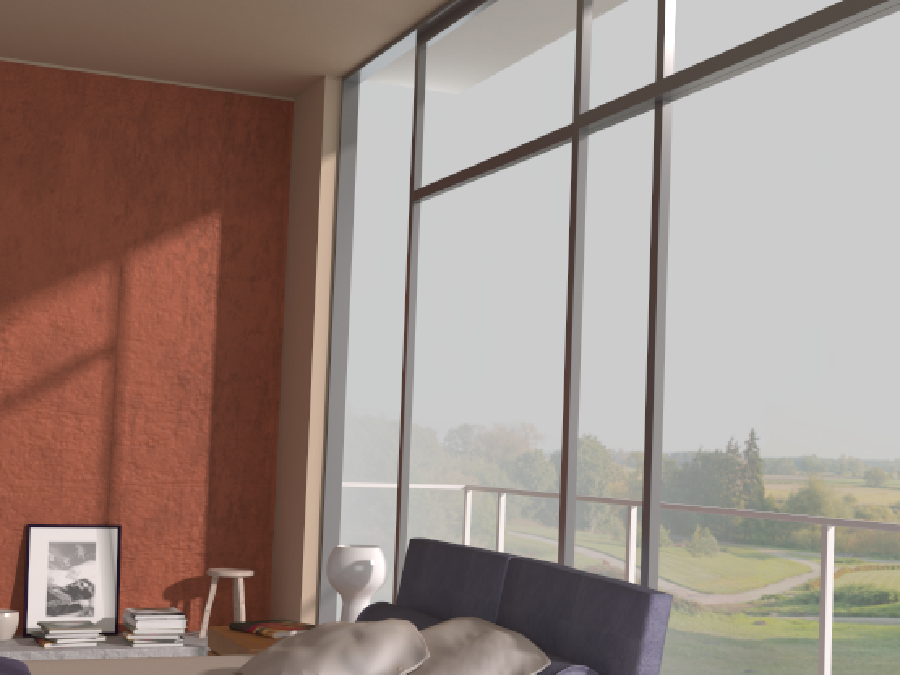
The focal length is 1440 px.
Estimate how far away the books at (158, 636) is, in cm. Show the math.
Edge pixels: (125, 637), (183, 637)
True size ≈ 28.6 cm
Size in pixels = 183 - 125 = 58 px
Depth = focal length · true size / size in pixels = 1440 · 28.6 / 58 = 710.1 cm
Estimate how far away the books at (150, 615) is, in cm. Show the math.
Edge pixels: (123, 615), (185, 614)
True size ≈ 30.5 cm
Size in pixels = √((185 - 123)² + (615 - 614)²) = 62 px
Depth = focal length · true size / size in pixels = 1440 · 30.5 / 62 = 708.4 cm
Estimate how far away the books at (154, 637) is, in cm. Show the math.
Edge pixels: (125, 638), (184, 638)
True size ≈ 28.8 cm
Size in pixels = 184 - 125 = 59 px
Depth = focal length · true size / size in pixels = 1440 · 28.8 / 59 = 702.9 cm
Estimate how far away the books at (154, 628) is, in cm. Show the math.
Edge pixels: (125, 632), (185, 627)
True size ≈ 29.7 cm
Size in pixels = √((185 - 125)² + (632 - 627)²) = 60 px
Depth = focal length · true size / size in pixels = 1440 · 29.7 / 60 = 712.8 cm
